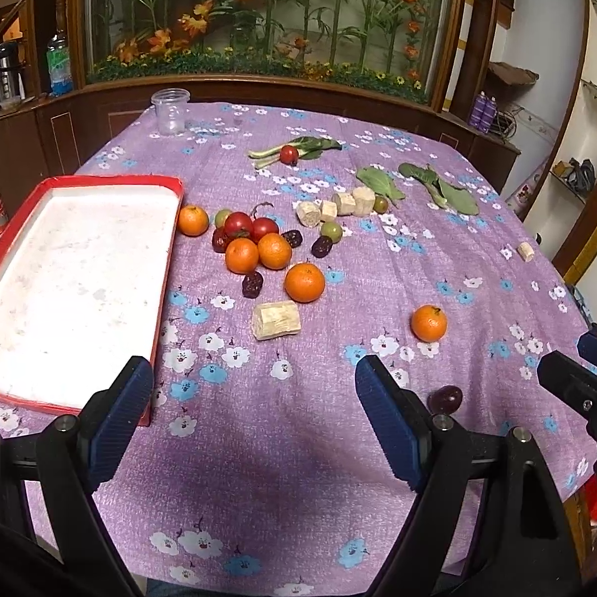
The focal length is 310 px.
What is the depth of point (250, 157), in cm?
49.5
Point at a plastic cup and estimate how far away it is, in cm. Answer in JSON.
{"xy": [170, 101], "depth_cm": 50.9}
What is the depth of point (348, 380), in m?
0.23
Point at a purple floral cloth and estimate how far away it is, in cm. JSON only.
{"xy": [259, 482], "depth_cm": 16.8}
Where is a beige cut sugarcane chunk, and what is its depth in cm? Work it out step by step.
Position in the image: (275, 318)
Edge pixels: (251, 324), (298, 314)
Size in the image = sqrt((298 - 251)^2 + (324 - 314)^2) = 48 px
Physical size: about 3.9 cm
Depth = focal length * physical size / size in the image = 310 * 3.9 / 48 = 25.2 cm
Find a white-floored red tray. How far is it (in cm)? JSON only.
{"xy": [65, 298], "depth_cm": 25.5}
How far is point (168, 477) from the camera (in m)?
0.16
